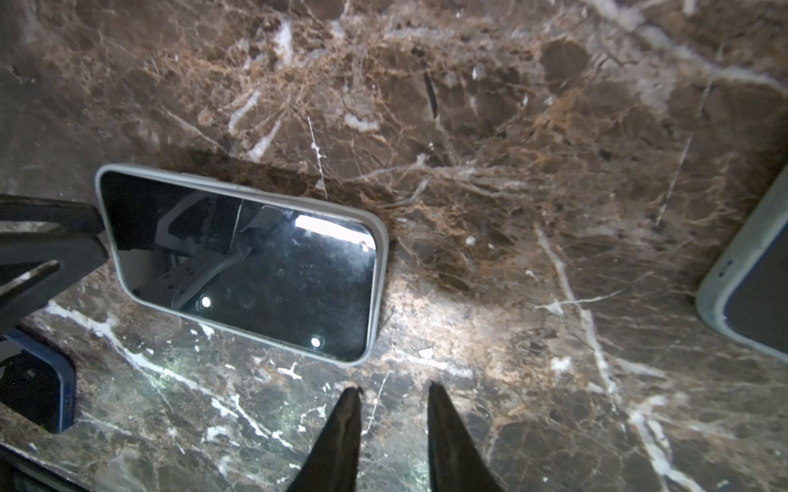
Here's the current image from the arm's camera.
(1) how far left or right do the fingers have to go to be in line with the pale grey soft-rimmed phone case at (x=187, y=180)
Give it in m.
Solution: Left: 0.094 m
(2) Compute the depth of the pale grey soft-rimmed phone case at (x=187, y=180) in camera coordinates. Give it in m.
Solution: Approximately 0.127 m
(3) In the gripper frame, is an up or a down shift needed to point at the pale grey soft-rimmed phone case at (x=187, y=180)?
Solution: Up
